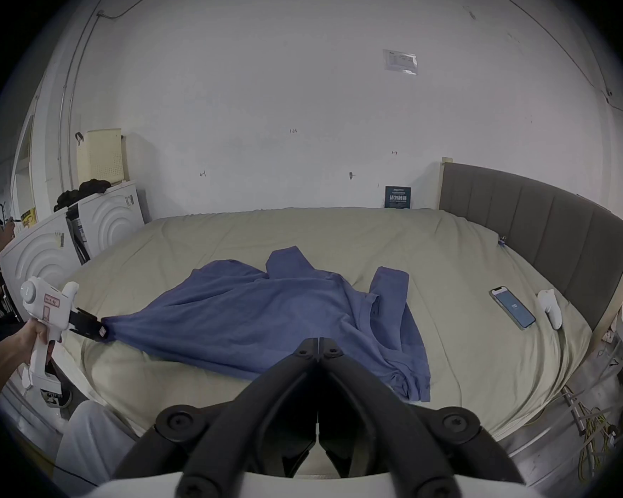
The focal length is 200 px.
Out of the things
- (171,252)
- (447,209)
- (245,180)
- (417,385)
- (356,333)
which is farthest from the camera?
(245,180)

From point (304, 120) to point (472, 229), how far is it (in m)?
1.047

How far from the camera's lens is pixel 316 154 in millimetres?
1112

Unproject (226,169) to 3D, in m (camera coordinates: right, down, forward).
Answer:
(-0.556, -0.518, 1.169)

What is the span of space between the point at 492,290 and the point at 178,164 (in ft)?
5.813

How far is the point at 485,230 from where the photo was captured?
0.626 metres

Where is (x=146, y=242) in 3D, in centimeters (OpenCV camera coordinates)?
(-81.1, -3.9, 77.3)

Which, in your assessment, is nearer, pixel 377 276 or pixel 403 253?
pixel 377 276

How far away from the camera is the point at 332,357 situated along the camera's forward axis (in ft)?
0.282

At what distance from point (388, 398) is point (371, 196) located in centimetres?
125.8

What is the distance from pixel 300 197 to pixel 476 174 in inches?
39.20

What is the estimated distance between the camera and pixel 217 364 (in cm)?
26.2

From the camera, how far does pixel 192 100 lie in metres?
0.959

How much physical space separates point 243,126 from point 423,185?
1.198m

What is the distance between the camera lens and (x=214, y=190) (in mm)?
1232

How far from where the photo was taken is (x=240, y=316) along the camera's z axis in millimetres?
360

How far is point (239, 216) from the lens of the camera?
106.2 cm

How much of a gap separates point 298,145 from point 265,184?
31.5cm

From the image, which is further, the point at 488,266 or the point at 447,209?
the point at 447,209

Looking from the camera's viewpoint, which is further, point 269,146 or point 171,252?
point 269,146

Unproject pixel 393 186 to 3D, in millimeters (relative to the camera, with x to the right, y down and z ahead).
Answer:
(509, -399, 1158)

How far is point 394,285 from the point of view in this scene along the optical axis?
38.6 cm

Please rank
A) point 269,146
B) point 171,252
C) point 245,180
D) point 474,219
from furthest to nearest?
point 245,180, point 269,146, point 474,219, point 171,252
